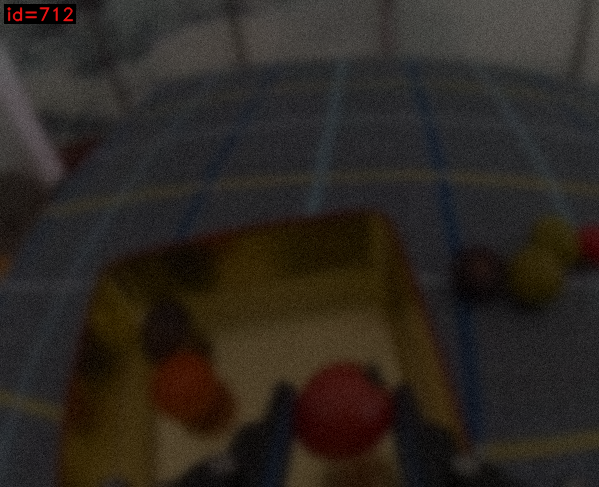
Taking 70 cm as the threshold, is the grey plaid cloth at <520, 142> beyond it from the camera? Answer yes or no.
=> No.
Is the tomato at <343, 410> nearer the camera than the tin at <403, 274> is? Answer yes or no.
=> Yes.
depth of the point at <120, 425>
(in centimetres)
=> That's 18.1 cm.
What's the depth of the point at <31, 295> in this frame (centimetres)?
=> It's about 28.1 cm away.
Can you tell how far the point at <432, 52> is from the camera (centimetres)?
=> The camera is 79.1 cm from the point at <432, 52>.
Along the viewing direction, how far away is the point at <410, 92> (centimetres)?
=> Roughly 42.2 cm from the viewpoint.
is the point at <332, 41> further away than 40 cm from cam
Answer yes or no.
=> Yes.
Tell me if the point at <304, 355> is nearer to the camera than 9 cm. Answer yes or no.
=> No.
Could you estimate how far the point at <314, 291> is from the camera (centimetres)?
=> Estimated at 22.7 cm.
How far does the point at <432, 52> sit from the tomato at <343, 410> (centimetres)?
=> Approximately 92.5 cm.
